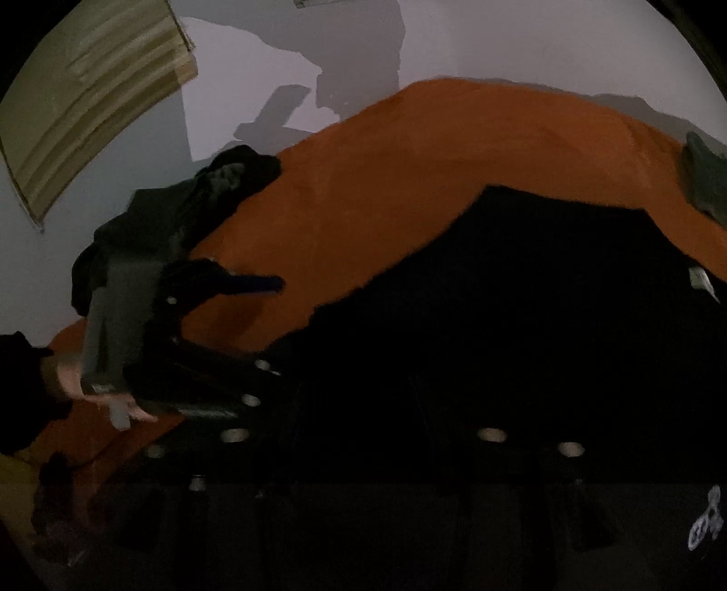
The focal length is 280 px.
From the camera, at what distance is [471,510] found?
4.4 centimetres

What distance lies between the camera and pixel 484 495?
0.047m

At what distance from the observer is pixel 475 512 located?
43 millimetres

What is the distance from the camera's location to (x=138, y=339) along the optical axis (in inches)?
5.73

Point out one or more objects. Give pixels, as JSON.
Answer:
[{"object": "black garment", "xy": [500, 318]}, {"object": "pale label", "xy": [700, 280]}, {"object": "orange cover", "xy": [409, 172]}]
